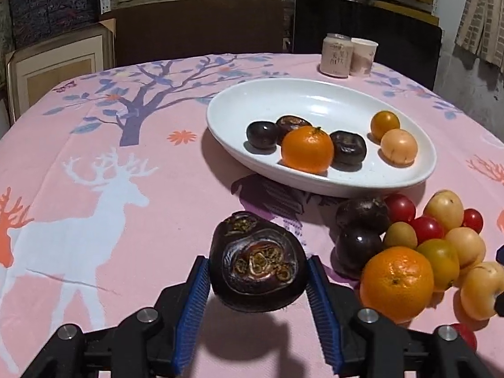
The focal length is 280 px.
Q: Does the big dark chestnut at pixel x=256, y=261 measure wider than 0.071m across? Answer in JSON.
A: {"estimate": false}
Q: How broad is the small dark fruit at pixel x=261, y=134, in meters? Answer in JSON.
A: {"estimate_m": 0.030}
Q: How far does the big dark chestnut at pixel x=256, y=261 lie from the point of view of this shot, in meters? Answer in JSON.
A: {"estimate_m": 0.106}
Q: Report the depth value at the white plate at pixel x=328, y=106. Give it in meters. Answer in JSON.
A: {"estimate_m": 0.369}
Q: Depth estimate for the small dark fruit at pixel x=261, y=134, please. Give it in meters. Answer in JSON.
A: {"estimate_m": 0.254}
